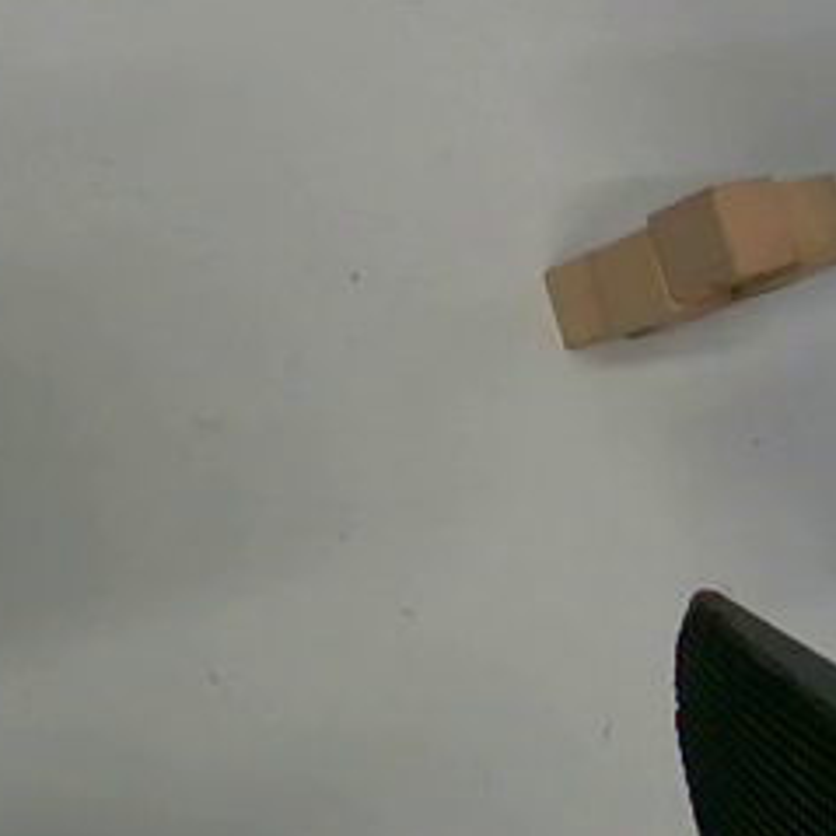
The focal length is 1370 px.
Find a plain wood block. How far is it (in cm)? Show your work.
Location: (725, 239)
Edge pixels: (659, 260), (787, 215)
Apparent span = √((787 - 659)² + (260 - 215)²) = 136 px
True span ≈ 4.2 cm
Depth = focal length · true span / apparent span = 1370 · 4.2 / 136 = 42.3 cm
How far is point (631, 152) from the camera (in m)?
0.53
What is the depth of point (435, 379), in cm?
46.8
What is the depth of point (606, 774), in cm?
47.3
